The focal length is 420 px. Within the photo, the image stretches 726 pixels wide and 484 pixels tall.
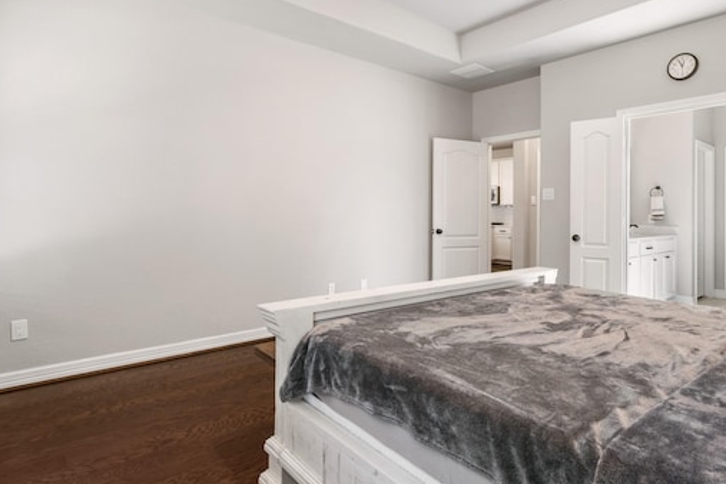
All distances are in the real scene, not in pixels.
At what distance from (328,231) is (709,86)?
11.3 feet

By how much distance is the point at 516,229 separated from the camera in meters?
6.49

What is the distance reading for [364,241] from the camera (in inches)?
177

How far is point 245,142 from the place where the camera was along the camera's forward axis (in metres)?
3.67

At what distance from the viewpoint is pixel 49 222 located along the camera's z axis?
2912mm

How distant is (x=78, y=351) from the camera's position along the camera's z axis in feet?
10.1

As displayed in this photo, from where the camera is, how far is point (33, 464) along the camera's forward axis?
2007mm

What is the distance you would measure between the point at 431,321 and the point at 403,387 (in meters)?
0.52

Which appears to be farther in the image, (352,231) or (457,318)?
(352,231)

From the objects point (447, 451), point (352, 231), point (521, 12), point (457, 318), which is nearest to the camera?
point (447, 451)

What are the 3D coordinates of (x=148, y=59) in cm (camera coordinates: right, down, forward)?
(-158, -136, 318)

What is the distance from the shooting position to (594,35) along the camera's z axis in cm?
338

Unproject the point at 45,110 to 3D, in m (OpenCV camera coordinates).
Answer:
(-2.05, -0.86, 2.85)

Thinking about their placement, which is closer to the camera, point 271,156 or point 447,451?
point 447,451

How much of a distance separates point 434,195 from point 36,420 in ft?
12.7

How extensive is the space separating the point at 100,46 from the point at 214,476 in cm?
286

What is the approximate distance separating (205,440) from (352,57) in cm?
358

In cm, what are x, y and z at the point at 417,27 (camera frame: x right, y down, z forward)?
(52, -202, 383)

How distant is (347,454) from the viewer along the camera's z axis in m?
1.38

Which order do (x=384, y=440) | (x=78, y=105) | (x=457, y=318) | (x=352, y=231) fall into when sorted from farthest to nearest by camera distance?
(x=352, y=231) → (x=78, y=105) → (x=457, y=318) → (x=384, y=440)

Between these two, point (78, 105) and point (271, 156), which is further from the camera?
point (271, 156)

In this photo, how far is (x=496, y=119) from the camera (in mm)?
5073

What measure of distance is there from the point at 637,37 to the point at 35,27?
4.57 m
